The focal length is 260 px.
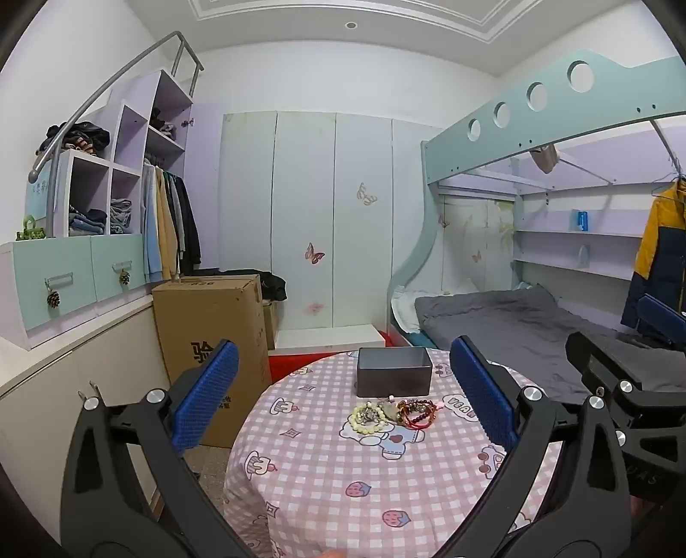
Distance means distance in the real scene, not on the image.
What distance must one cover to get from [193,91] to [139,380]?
176.9cm

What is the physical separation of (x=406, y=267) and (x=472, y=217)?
64.9cm

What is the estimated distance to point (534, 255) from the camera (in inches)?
65.70

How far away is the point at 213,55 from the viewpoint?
1362mm

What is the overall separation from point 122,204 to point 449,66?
8.230 ft

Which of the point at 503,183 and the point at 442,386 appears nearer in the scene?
the point at 442,386

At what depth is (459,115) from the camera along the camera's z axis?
173.5 cm

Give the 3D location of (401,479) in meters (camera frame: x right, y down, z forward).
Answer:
(0.072, 0.275, 0.251)

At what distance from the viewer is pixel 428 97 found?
167.8cm

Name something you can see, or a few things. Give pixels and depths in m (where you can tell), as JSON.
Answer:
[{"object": "pink checked cloth", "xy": [326, 485], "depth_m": 0.246}, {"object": "grey mattress", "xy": [515, 318], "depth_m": 1.274}, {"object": "cream bead bracelet", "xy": [368, 420]}, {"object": "open grey box", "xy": [393, 371], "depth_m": 0.447}, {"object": "cardboard box", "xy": [215, 339]}]

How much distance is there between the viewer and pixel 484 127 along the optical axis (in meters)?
0.99

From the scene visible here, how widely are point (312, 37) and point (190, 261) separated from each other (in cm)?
183.5

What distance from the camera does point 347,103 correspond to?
1591 millimetres

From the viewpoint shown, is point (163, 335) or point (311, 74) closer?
point (163, 335)

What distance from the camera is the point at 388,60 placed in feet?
5.24

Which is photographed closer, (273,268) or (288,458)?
(288,458)

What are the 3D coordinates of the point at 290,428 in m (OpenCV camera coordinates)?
(-0.087, 0.262, 0.362)

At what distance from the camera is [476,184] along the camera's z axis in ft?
5.69
